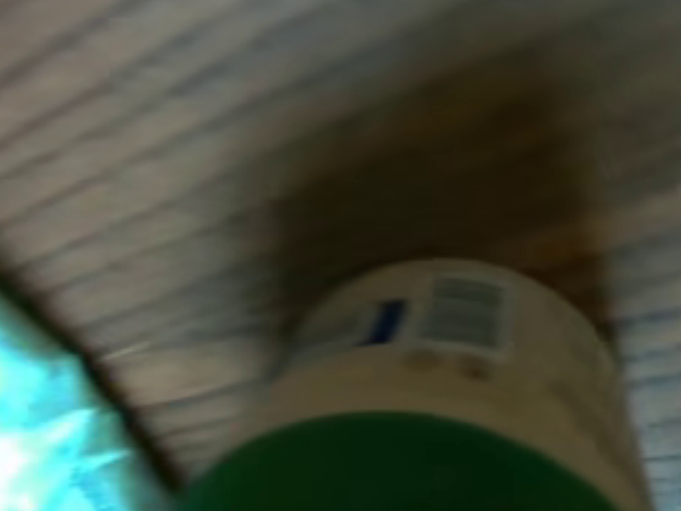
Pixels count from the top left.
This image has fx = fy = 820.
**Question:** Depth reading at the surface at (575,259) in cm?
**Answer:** 14.5

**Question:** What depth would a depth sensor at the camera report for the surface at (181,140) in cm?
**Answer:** 15.5

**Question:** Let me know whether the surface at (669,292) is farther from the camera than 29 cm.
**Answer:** No.

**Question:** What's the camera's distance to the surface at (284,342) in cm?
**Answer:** 16.3

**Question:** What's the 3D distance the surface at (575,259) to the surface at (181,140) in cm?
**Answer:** 7.5

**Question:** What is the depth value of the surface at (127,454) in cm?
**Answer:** 16.7

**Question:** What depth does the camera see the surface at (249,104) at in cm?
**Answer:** 15.0

